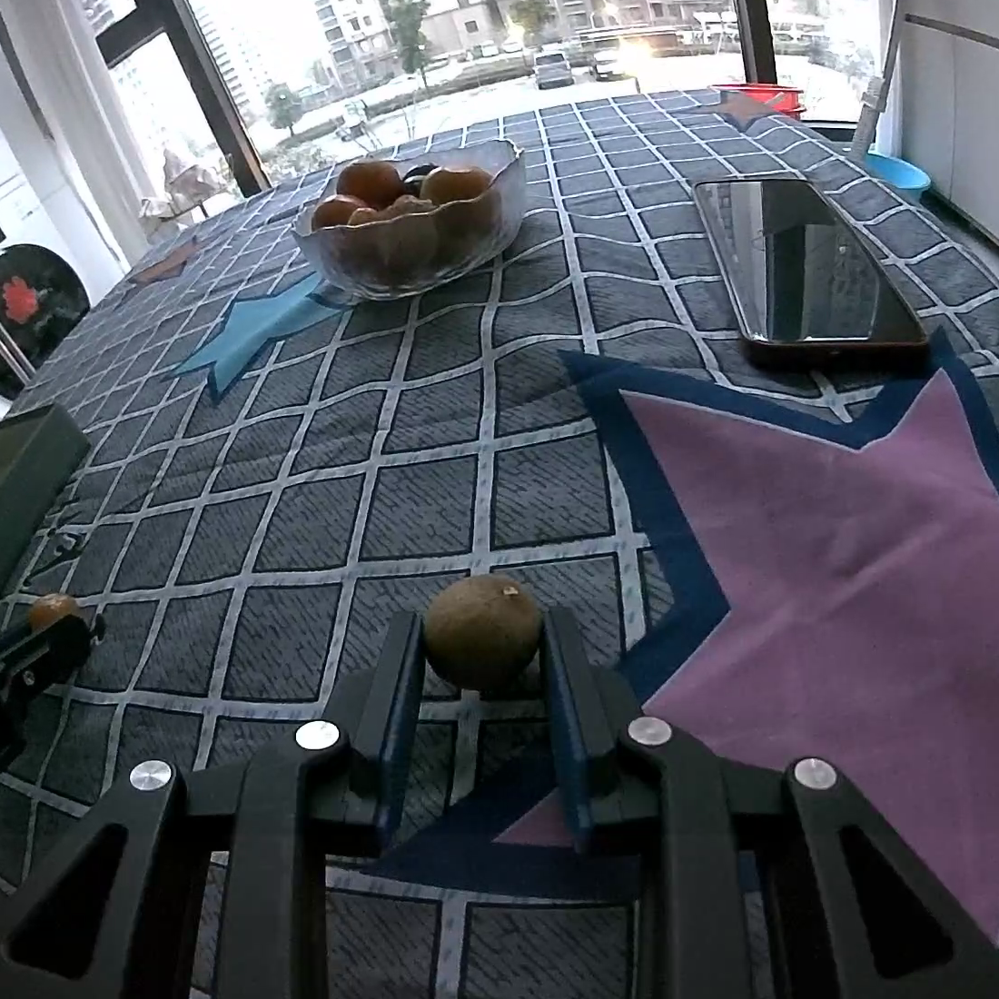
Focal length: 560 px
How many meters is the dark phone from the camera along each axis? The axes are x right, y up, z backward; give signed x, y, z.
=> (0.126, 0.072, -0.174)
